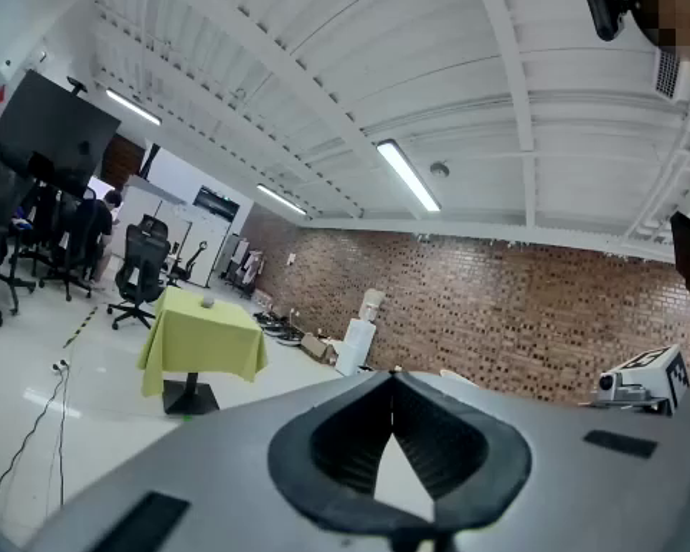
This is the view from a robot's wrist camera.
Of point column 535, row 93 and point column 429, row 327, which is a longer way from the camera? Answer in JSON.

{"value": "point column 429, row 327"}

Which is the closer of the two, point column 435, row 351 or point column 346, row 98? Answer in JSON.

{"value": "point column 346, row 98"}

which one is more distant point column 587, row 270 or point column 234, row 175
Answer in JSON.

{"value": "point column 234, row 175"}

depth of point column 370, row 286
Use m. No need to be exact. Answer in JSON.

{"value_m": 3.6}

